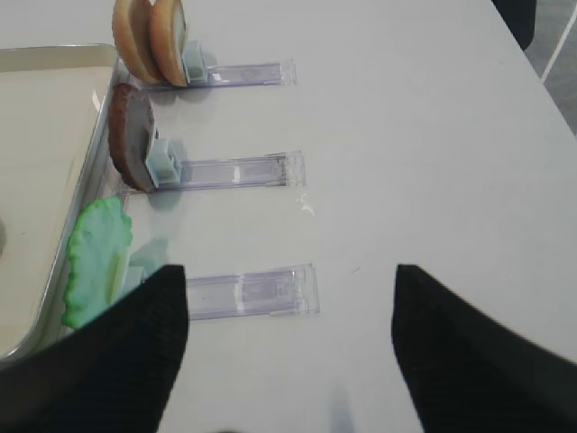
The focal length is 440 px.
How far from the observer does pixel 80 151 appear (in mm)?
444

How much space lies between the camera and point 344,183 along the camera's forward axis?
41.3 cm

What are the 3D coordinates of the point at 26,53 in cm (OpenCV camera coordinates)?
(-30.5, -17.1, 51.2)

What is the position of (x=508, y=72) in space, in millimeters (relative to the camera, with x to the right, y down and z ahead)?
(246, -147, 502)

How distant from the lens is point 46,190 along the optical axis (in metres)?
0.41

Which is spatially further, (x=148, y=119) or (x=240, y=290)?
(x=148, y=119)

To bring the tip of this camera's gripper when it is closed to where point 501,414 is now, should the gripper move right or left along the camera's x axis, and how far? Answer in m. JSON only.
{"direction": "right", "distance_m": 0.031}

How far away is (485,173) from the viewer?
0.41 meters

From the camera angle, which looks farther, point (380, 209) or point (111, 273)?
point (380, 209)

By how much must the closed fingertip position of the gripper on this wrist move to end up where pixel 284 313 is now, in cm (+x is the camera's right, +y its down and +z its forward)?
(-0.5, 6.0, 21.4)

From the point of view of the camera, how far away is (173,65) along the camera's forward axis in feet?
1.47

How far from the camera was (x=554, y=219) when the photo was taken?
1.255 feet

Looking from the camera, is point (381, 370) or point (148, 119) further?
point (148, 119)

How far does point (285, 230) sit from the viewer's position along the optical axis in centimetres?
38.2

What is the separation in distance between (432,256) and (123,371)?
1.051ft

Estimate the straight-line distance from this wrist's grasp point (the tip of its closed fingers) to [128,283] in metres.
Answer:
0.22

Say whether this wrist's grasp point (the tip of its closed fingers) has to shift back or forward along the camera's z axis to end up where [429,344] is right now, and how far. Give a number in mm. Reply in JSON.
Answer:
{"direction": "back", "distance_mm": 27}

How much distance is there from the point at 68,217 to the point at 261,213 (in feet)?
0.54

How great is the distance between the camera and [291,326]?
331 mm

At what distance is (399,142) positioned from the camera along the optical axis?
0.44 metres

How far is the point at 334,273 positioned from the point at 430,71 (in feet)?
0.94

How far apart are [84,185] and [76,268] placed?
0.17 m

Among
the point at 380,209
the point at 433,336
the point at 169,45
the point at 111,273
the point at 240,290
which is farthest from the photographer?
the point at 169,45

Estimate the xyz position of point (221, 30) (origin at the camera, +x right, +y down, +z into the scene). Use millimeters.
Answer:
(-89, -220, 566)

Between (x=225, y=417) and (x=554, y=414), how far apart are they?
0.910ft

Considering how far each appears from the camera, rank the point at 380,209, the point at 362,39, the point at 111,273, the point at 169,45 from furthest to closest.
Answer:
the point at 362,39 → the point at 169,45 → the point at 380,209 → the point at 111,273

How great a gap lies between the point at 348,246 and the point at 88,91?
0.34 metres
